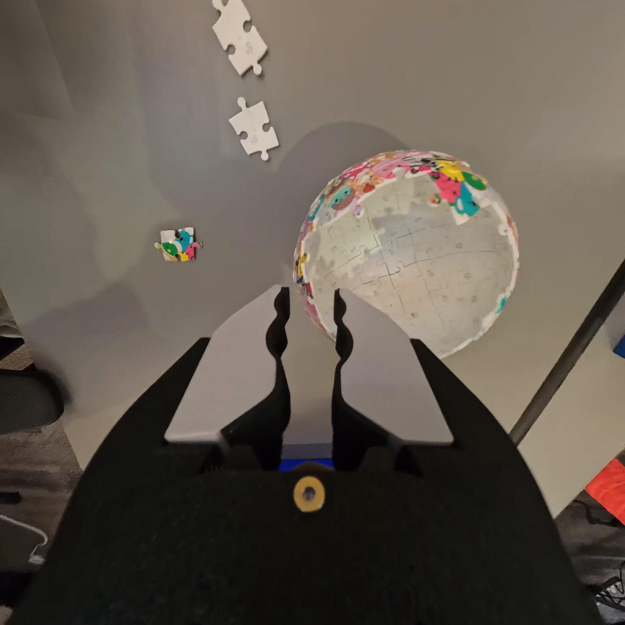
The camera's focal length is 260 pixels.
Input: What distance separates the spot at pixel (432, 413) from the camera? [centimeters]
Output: 6.8 cm.
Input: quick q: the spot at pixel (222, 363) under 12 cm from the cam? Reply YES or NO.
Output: YES.
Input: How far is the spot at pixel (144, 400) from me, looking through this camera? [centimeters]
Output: 7.0 cm.
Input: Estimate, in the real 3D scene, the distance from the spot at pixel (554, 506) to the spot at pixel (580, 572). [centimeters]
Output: 300.9 cm.
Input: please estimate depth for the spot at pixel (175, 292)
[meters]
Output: 0.252 m.
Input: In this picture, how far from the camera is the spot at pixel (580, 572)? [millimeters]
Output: 2116 mm.
